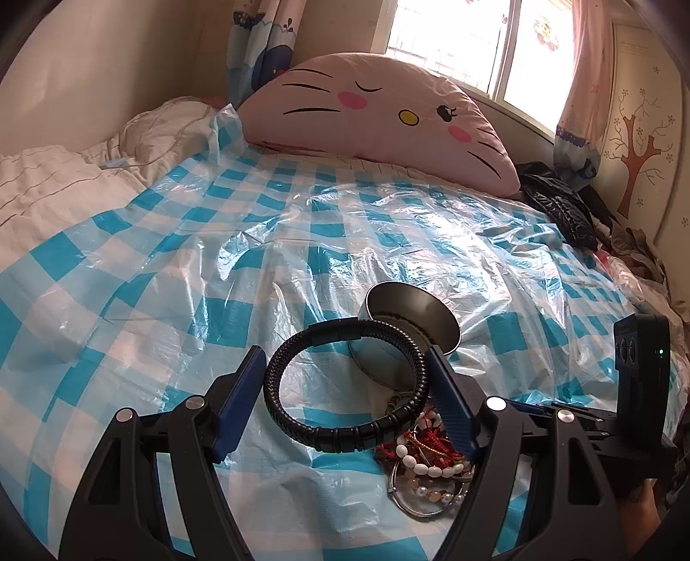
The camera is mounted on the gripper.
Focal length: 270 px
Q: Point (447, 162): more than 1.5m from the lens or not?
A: no
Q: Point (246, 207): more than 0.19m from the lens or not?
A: yes
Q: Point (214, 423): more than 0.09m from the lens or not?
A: no
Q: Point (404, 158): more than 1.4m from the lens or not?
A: no
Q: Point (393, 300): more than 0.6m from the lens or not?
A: no
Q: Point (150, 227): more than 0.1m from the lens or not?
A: yes
